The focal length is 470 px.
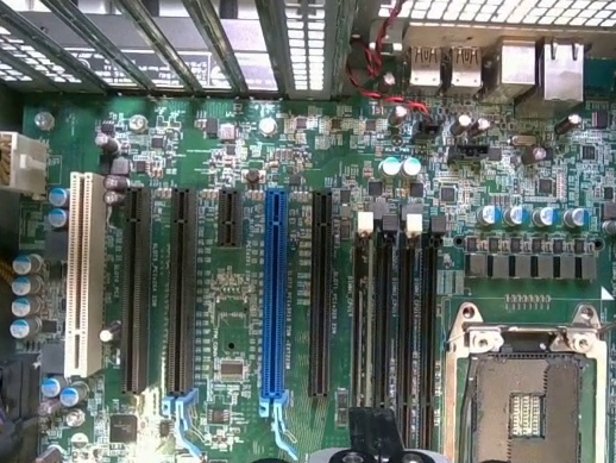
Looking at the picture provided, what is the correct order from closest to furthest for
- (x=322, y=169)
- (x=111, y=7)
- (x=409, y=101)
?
1. (x=409, y=101)
2. (x=322, y=169)
3. (x=111, y=7)

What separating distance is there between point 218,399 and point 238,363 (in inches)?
0.73

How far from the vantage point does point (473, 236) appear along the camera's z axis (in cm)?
21.2

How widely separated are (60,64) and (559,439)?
266mm

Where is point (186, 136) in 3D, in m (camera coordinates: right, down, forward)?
(-0.055, -0.043, 0.217)

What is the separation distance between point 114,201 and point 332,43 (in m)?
0.114

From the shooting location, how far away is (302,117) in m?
0.215

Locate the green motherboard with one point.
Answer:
(228, 344)

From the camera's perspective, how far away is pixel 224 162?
8.50 inches

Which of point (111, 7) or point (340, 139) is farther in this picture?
point (111, 7)

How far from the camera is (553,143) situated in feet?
0.701

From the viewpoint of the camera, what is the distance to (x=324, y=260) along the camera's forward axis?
0.686ft

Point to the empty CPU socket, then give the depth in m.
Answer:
(532, 398), 0.207 m

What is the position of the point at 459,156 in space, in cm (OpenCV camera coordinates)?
(6.8, -3.4, 20.7)

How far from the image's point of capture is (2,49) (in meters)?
0.174

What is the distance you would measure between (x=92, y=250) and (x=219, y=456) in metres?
0.106

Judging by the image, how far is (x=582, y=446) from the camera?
20.6 centimetres

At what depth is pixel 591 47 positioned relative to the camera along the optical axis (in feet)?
0.619

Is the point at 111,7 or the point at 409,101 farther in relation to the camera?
the point at 111,7
